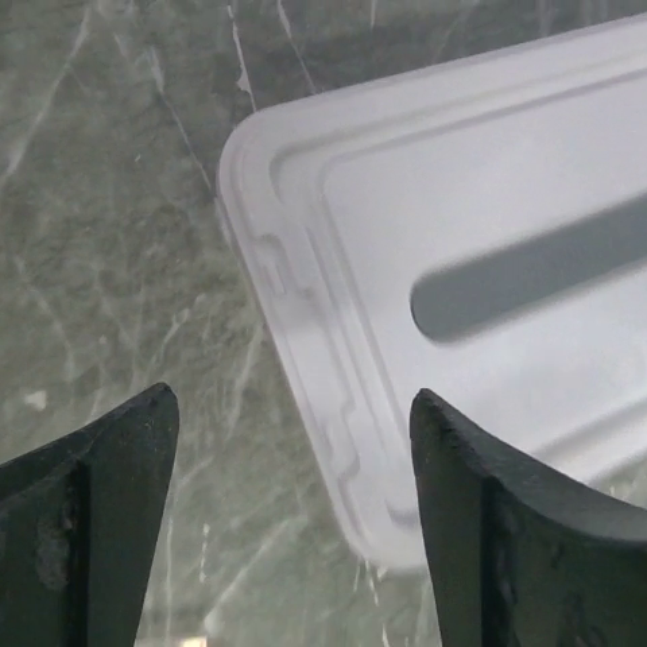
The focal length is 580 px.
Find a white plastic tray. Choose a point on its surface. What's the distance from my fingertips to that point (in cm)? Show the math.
Where the fingertips would meet: at (292, 395), depth ≈ 14.9 cm
White plastic tray: at (411, 171), depth ≈ 26.0 cm
Ahead = object depth - fingertip depth = 26.0 - 14.9 = 11.1 cm
Right of the fingertips ≈ 4.9 cm
Down from the fingertips ≈ -8.7 cm
Straight-line distance = √(ahead² + right² + down²) = √(11.1² + 4.9² + (-8.7)²) = 14.9 cm
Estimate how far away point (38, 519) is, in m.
0.08
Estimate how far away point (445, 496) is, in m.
0.11
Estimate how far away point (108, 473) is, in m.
0.10
